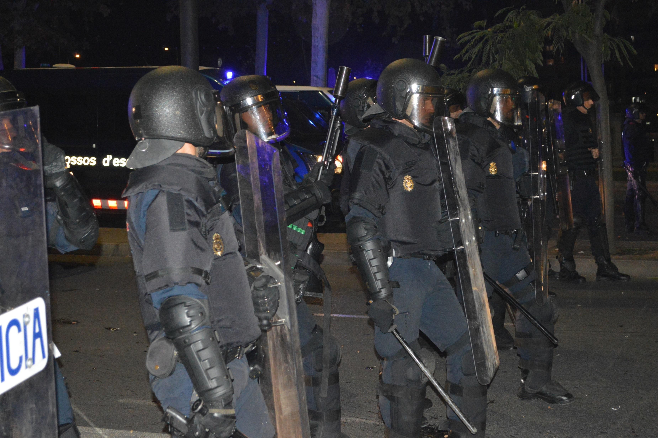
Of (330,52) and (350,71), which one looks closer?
(350,71)

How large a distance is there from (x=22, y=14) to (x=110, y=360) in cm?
1374

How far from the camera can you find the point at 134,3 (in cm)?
2812

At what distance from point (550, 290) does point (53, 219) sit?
16.6 feet

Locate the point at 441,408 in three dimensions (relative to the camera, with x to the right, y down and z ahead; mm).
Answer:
(715, 1204, 4414)

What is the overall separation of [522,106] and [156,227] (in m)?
3.46

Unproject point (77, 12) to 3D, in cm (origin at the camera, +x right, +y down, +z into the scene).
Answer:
(-843, -692, 2331)

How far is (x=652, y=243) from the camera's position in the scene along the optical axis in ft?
30.0

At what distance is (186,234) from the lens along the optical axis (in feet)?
7.29

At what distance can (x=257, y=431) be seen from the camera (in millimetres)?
2504

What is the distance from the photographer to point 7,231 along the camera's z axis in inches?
71.9

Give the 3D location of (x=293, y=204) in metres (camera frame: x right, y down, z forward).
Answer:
(-0.18, -0.07, 3.53)

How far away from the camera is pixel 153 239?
221 centimetres

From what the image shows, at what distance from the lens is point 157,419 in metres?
4.28

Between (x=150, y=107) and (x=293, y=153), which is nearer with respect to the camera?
(x=150, y=107)

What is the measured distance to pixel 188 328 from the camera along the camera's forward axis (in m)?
2.11

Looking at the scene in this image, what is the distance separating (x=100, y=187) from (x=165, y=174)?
9644 millimetres

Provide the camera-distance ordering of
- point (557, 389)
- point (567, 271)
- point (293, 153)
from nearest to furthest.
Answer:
1. point (557, 389)
2. point (567, 271)
3. point (293, 153)

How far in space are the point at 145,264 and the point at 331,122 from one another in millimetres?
2156

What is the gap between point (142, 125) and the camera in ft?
8.32

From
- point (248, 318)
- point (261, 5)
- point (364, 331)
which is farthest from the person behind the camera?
point (261, 5)

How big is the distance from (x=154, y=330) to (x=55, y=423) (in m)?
0.52

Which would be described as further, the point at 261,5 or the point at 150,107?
the point at 261,5
